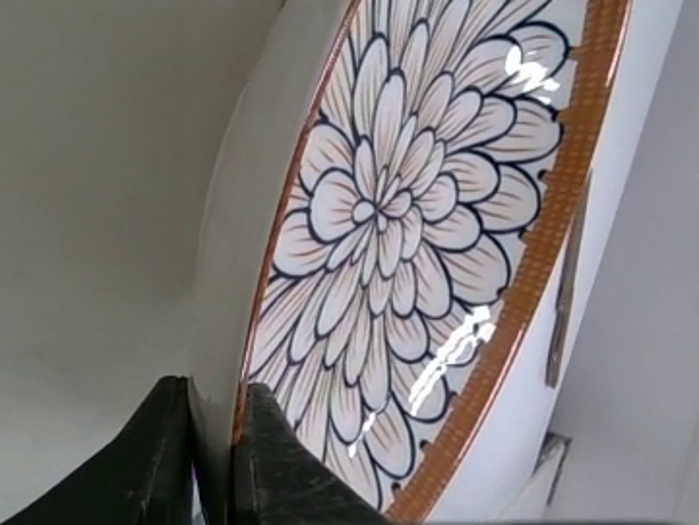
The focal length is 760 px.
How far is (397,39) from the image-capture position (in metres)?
0.180

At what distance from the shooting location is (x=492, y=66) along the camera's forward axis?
23.1 cm

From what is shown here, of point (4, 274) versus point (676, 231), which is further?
point (676, 231)

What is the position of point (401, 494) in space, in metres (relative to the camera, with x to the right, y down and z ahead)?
(0.016, 0.074, 0.240)

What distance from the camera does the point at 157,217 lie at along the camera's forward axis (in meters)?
0.184

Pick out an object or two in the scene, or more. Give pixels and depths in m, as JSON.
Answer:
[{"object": "plate", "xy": [421, 206], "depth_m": 0.233}]

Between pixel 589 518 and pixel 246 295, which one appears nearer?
pixel 246 295

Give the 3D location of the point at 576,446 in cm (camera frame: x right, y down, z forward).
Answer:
(24.0, 19.7, 83.1)

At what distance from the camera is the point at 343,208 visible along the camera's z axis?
183mm

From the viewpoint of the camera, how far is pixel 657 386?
0.771 meters

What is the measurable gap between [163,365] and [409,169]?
87 mm

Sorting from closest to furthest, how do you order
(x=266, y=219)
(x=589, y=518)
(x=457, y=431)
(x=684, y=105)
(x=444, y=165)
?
(x=266, y=219) < (x=444, y=165) < (x=457, y=431) < (x=684, y=105) < (x=589, y=518)

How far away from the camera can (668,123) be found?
70.3 cm

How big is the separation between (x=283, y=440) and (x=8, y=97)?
8.8 cm

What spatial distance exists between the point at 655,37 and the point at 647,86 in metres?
0.047

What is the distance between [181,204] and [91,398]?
55 mm

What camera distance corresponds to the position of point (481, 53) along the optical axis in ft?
0.732

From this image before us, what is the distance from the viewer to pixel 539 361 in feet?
2.066
